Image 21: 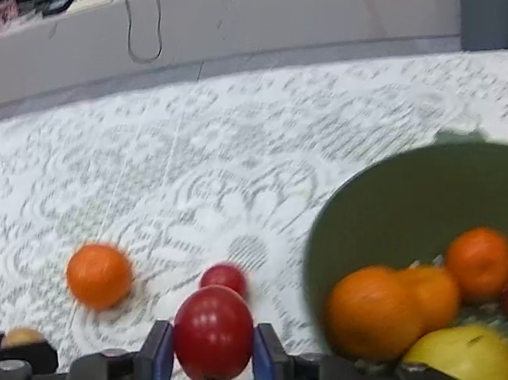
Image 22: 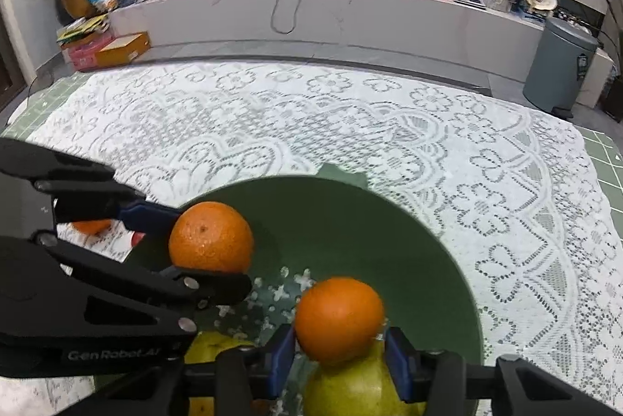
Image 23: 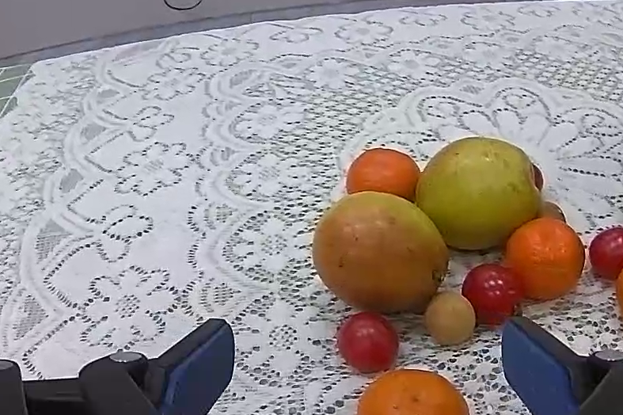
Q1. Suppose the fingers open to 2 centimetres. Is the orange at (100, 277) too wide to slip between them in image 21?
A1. yes

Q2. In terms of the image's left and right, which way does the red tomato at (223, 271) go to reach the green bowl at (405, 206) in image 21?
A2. right

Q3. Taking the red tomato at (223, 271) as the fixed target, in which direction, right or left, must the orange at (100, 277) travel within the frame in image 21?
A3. right

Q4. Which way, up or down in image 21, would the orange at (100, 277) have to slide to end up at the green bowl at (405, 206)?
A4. up

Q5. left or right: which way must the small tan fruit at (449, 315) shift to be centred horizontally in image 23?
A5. left

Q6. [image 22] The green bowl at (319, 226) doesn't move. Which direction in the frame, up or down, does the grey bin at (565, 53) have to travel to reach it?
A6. down

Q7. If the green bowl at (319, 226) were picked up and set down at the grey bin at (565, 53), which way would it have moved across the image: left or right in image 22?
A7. right

